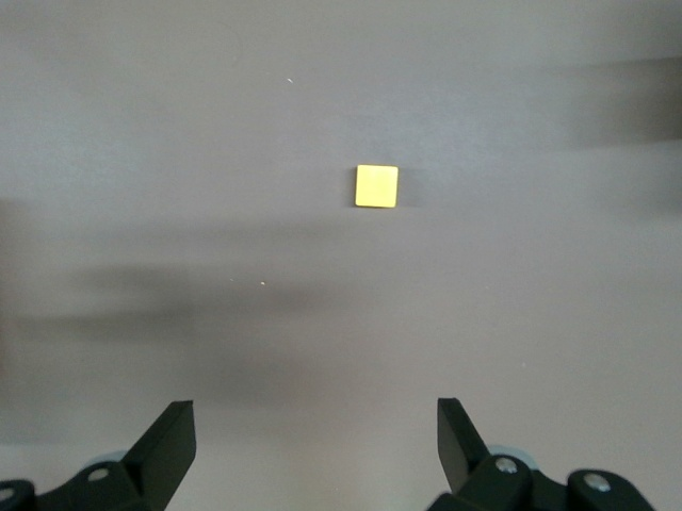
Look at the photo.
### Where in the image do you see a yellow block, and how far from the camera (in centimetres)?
(377,186), 50.6cm

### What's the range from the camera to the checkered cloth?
I can't see the checkered cloth here.

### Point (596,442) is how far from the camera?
about 60.3cm

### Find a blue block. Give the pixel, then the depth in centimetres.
No blue block in view, so I can't say.

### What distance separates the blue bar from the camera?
I can't tell, because I don't see any blue bar.

